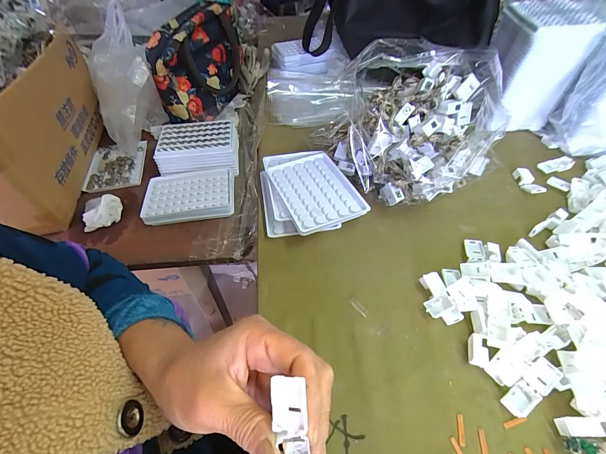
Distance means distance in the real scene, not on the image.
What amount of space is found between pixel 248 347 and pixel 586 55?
586mm

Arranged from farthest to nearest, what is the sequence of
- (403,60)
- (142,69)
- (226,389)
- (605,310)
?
1. (142,69)
2. (403,60)
3. (605,310)
4. (226,389)

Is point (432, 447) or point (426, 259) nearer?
point (432, 447)

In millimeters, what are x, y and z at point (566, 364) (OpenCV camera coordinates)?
(231, 121, 264)

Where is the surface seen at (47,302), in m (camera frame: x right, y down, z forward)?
(-0.170, 0.050, 0.201)

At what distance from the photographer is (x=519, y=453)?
238mm

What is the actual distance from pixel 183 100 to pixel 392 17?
0.488 m

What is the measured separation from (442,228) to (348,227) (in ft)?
0.391

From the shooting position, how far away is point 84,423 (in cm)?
19.3

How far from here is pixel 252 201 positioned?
469 mm

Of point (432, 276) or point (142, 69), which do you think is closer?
point (432, 276)

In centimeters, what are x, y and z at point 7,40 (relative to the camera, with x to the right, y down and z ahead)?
(-39.9, -25.2, 40.8)

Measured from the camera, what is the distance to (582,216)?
14.65 inches

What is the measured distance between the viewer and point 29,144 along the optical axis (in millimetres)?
394

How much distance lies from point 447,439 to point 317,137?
15.83 inches

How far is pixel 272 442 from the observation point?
0.158 meters

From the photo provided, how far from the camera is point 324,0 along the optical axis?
665 mm

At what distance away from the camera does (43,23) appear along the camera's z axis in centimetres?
48.2

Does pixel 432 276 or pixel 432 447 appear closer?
pixel 432 447

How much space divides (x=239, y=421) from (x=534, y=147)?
58.9 centimetres

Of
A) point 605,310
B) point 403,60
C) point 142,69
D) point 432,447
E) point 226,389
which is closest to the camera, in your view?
point 226,389

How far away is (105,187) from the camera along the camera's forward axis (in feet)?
1.642

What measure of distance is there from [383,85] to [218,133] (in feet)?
0.921
